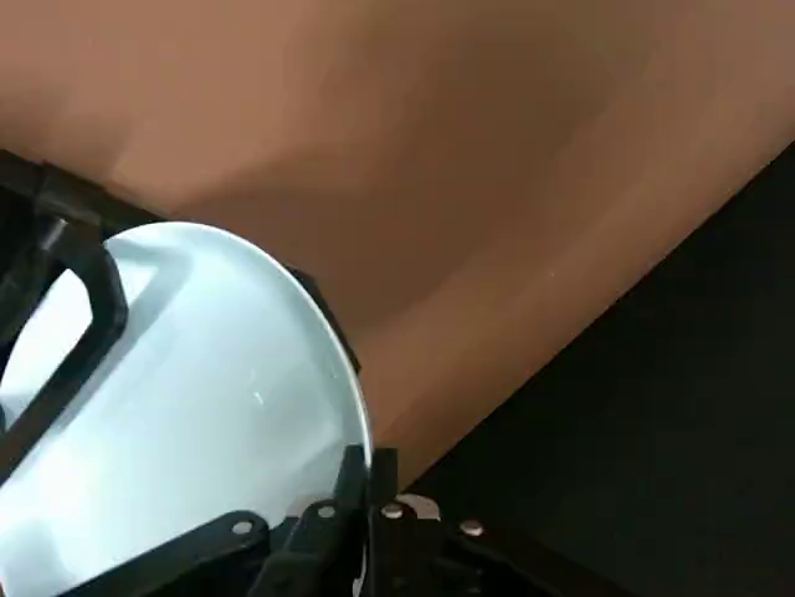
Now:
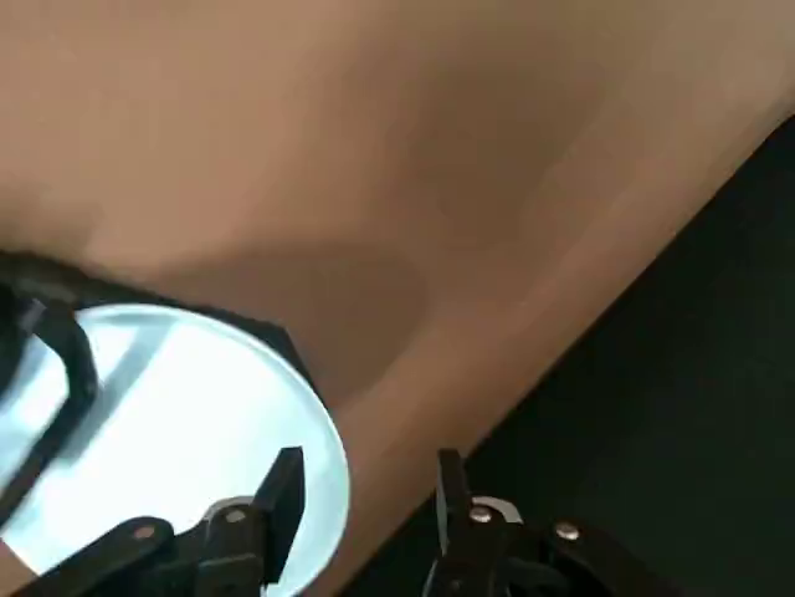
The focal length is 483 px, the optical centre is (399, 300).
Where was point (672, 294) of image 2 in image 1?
[701, 274]
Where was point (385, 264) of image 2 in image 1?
[420, 216]
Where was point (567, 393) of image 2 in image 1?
[582, 369]
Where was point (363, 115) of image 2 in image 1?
[416, 43]
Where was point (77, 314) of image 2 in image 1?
[104, 240]
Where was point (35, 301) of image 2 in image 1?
[58, 219]
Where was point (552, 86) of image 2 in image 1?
[614, 32]
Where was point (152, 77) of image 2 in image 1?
out of view
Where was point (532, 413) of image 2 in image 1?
[544, 387]
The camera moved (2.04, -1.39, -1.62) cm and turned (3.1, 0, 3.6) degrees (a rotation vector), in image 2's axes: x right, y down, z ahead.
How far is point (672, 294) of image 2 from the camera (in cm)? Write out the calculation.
Same point in image 1: (701, 274)
Lens distortion: small
With the camera's turn undone = (701, 274) rotated by (-3.1, 0, -3.6) degrees = (699, 281)
Shift in x = 699 - 672 = 27 px
Pixels from centre = 699 - 399 = 300 px
Depth = (focal length * move right - pixels from centre * move ahead) / shift = (483 * 2.04 - 300 * (-1.62)) / 27 = (985.32 - (-486)) / 27 = 1471.32 / 27 = 54.5 cm
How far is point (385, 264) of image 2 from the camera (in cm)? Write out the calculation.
Same point in image 1: (420, 216)
Lens distortion: small
With the camera's turn undone = (420, 216) rotated by (-3.1, 0, -3.6) degrees = (415, 242)
Shift in x = 415 - 385 = 30 px
Pixels from centre = 415 - 399 = 16 px
Depth = (focal length * move right - pixels from centre * move ahead) / shift = (483 * 2.04 - 16 * (-1.62)) / 30 = (985.32 - (-25.92)) / 30 = 1011.24 / 30 = 33.7 cm
